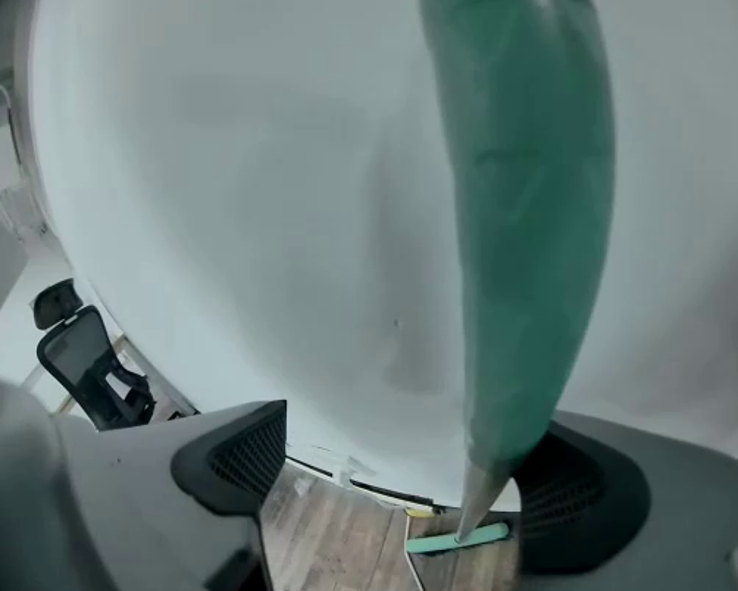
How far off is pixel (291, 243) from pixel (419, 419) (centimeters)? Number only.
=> 16
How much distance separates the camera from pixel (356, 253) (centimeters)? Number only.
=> 11
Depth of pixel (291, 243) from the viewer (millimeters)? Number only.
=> 121
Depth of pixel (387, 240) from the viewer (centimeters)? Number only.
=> 10
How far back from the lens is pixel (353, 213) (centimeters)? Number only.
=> 10
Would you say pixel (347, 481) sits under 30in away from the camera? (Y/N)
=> Y
